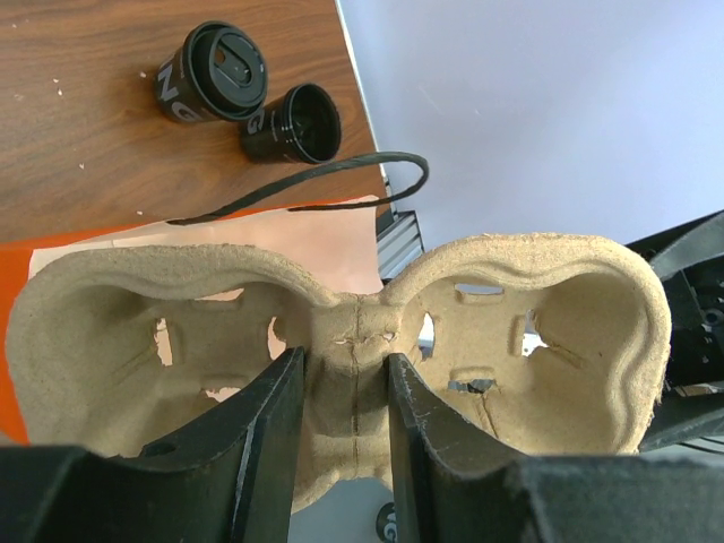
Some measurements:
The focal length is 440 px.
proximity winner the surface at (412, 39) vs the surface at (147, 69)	the surface at (147, 69)
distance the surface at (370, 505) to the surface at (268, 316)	70.1 cm
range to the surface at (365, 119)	75.7 cm
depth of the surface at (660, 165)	61.9 cm
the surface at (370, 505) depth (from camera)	75.7 cm
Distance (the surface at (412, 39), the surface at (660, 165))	42.5 cm
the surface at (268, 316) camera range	17.0 cm
